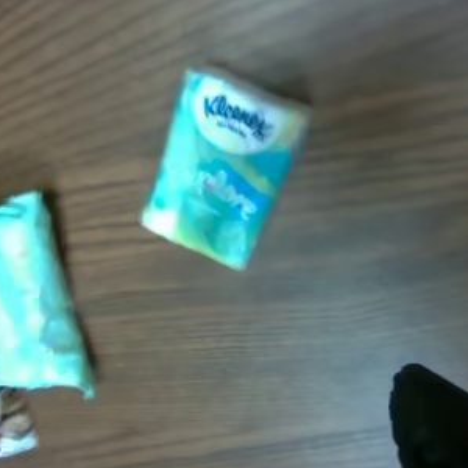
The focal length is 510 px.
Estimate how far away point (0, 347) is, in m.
0.285
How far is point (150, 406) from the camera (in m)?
0.302
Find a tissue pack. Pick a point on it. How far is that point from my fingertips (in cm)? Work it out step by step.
Where the fingertips would meet: pixel (183, 387), depth ≈ 9.5 cm
Tissue pack: pixel (223, 169), depth ≈ 20.8 cm
Forward = object depth - fingertip depth = 20.8 - 9.5 = 11.3 cm
Right of the fingertips ≈ 1.6 cm
Down from the fingertips ≈ -4.8 cm
Total distance = sqrt(forward^2 + right^2 + down^2) = sqrt(11.3^2 + 1.6^2 + (-4.8)^2) = 12.4 cm
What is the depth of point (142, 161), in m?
0.250
